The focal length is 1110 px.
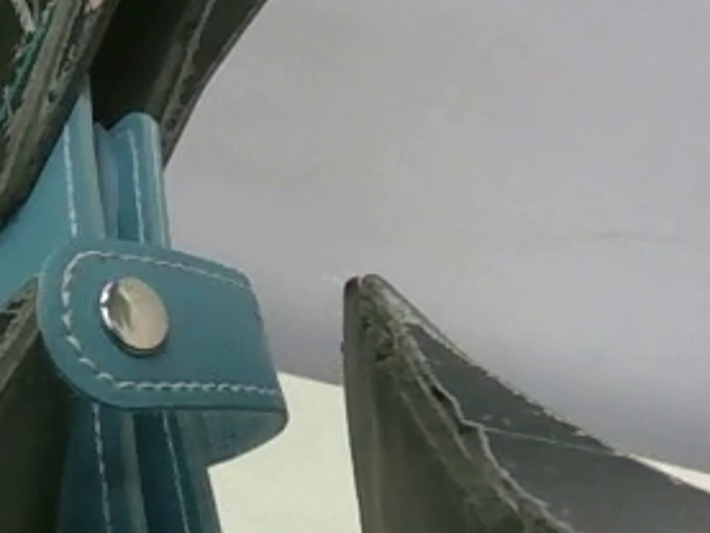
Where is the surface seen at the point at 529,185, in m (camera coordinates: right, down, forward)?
(0.109, -0.053, 0.731)

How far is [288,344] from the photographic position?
0.807 m

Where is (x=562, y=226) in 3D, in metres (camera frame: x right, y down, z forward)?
(0.133, -0.028, 0.748)

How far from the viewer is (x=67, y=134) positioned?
0.579 feet

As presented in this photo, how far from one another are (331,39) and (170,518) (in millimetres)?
563

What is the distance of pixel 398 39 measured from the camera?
0.677 meters

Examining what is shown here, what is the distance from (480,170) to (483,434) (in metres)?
0.641

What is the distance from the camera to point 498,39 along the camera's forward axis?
2.220ft

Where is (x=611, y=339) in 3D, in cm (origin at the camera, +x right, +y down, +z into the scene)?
(17.3, 4.8, 79.6)

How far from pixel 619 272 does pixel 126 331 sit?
2.169 feet

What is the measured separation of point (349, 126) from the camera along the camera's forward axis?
0.711 metres

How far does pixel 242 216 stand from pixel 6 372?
2.120 ft

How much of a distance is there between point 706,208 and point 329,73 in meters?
0.256

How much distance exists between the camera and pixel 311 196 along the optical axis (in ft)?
2.427

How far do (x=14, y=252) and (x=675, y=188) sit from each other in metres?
0.617

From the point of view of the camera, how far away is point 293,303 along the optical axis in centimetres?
78.6

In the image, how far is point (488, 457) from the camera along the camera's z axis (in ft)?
0.288

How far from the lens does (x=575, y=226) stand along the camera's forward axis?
74.8cm
